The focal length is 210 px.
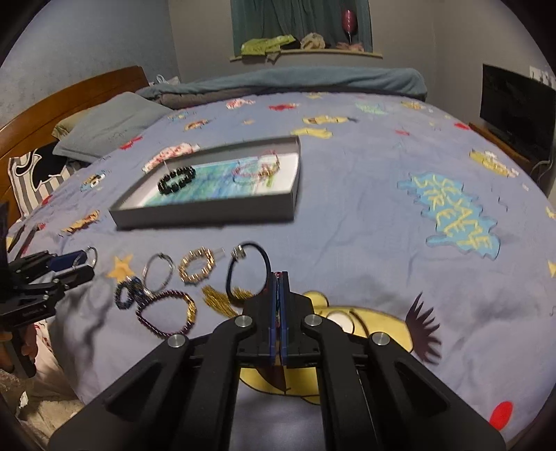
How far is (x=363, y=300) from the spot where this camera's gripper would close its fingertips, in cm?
7.2

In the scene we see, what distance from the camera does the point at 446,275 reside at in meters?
0.147

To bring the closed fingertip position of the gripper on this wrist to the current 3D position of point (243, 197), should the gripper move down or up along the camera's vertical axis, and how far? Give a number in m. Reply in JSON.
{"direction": "up", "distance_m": 0.068}

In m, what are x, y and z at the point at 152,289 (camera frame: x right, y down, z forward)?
(-0.129, 0.065, 0.191)

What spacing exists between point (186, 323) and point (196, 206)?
12.8 cm

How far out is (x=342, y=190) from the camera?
260mm

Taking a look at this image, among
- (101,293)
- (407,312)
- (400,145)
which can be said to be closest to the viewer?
(407,312)

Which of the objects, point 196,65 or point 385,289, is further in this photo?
point 196,65

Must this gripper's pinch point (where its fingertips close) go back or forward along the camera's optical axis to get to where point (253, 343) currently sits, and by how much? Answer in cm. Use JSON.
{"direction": "back", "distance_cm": 5.9}

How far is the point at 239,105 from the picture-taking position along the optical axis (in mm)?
861

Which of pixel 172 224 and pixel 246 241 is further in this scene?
pixel 172 224

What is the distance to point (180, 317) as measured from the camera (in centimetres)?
16.5

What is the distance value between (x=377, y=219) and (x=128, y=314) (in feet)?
0.960

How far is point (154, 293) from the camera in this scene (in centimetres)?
18.7

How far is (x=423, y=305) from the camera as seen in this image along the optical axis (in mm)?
133

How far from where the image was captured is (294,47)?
5.401ft

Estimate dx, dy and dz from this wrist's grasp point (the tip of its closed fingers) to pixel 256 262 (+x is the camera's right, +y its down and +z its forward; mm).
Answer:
(-18, -5, 61)

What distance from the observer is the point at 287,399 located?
0.110 metres

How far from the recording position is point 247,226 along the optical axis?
0.232 metres

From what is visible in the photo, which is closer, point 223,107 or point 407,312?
point 407,312

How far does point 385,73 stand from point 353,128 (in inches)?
32.82

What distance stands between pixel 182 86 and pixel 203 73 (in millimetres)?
1185

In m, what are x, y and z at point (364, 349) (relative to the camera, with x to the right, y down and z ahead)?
(0.034, 0.047, 0.067)

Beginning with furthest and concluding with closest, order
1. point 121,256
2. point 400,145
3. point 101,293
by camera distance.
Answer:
point 400,145
point 121,256
point 101,293

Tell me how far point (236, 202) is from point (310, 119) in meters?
0.460

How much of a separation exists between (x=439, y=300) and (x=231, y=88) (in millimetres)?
1303

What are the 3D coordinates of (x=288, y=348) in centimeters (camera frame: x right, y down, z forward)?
(0.5, 4.3, 6.7)
